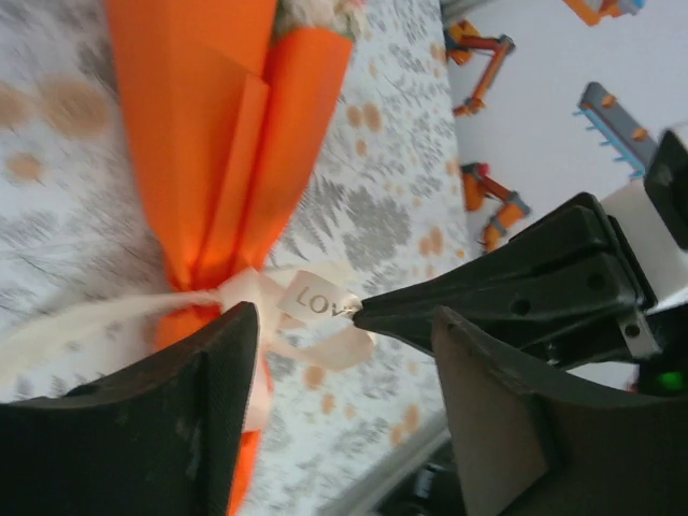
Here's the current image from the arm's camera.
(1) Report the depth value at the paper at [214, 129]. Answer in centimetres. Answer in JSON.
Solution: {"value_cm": 27}
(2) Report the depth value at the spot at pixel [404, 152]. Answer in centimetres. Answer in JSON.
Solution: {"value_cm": 61}
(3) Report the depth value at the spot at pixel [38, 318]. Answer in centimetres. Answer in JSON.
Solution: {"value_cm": 26}
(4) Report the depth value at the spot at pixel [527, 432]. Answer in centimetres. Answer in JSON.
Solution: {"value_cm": 7}
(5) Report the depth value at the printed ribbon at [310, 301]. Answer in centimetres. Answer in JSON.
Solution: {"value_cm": 21}
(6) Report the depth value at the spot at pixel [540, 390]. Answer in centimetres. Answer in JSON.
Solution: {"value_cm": 7}
